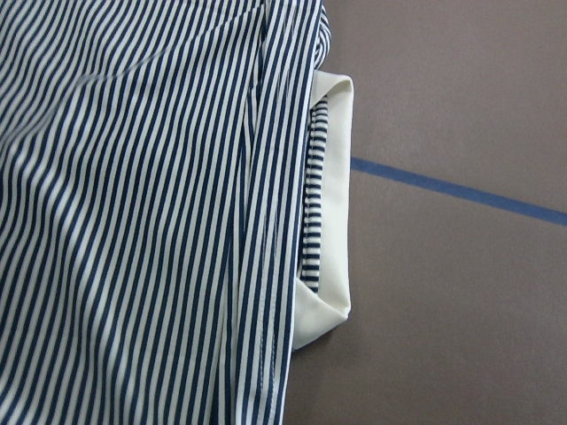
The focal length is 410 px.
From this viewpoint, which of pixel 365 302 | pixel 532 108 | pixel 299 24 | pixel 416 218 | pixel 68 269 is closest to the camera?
pixel 68 269

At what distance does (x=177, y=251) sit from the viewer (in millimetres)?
243

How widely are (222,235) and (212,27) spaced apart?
17.2cm

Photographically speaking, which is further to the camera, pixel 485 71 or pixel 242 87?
pixel 485 71

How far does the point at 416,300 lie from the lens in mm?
258

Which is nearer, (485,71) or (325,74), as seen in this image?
(325,74)

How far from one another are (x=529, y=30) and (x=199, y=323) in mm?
371

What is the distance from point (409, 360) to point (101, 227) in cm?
20.1

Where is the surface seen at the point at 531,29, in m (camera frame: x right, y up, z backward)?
(0.219, 0.162, -0.363)

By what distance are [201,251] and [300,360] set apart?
3.40 inches

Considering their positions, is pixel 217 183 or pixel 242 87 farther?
pixel 242 87

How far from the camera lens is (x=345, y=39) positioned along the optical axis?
0.333m

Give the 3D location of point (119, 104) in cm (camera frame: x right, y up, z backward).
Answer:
(-11.1, 7.1, -27.5)

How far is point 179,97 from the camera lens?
0.930 ft

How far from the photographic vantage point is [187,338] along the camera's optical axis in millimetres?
227

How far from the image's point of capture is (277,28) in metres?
0.305

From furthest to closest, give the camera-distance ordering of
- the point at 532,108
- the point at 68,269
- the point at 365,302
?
1. the point at 532,108
2. the point at 365,302
3. the point at 68,269

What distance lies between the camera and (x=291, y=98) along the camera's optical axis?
27.9 centimetres

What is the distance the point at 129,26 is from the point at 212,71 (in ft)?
0.241

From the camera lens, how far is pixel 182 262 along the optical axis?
0.241 metres

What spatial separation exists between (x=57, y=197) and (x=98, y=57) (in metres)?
0.107

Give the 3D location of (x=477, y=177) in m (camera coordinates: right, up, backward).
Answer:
(0.140, 0.024, -0.296)

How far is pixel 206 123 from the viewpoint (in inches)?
10.91
